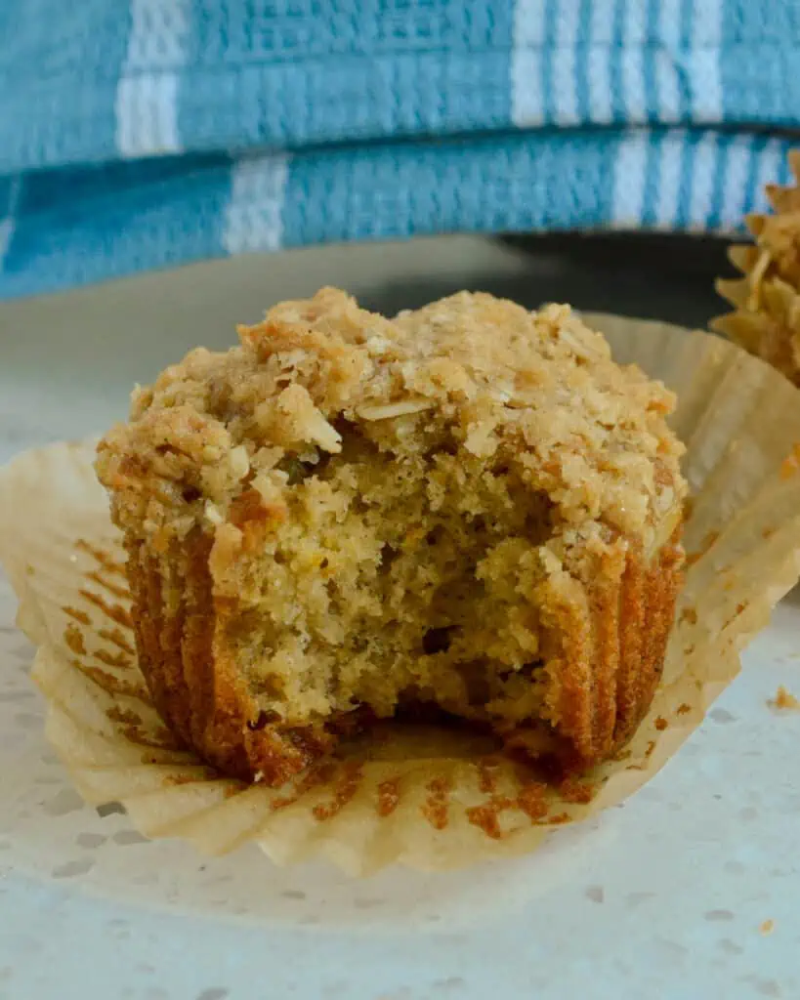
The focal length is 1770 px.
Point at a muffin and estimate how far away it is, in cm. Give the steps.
Location: (401, 533)
Edge pixels: (125, 541), (677, 525)
Apparent span = √((677 - 125)² + (541 - 525)²) = 552 px
Real span ≈ 6.7 cm
Distance from the camera = focal length × real span / apparent span = 1770 × 6.7 / 552 = 21.5 cm
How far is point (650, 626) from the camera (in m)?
0.221
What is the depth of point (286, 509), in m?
0.204
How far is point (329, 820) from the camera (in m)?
0.207
